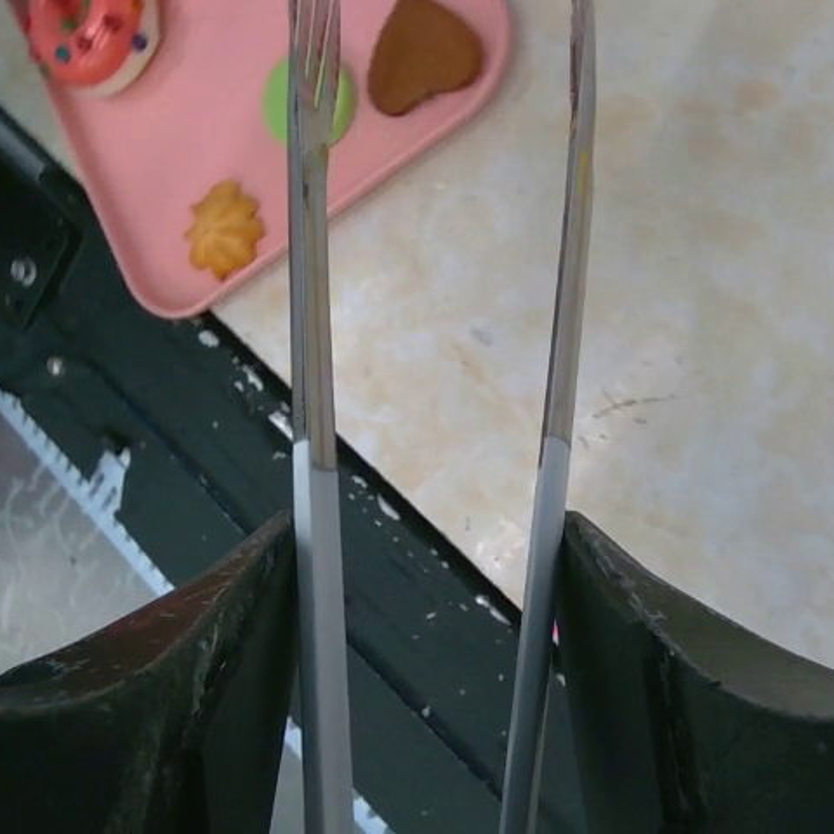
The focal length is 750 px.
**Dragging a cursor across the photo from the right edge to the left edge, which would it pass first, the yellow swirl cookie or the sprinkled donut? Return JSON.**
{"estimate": "the yellow swirl cookie"}

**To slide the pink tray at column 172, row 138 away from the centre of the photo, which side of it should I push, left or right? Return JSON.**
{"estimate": "right"}

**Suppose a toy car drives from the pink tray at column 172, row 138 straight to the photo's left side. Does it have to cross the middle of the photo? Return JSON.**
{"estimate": "no"}

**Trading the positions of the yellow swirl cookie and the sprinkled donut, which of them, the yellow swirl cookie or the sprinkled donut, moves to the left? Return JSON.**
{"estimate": "the yellow swirl cookie"}

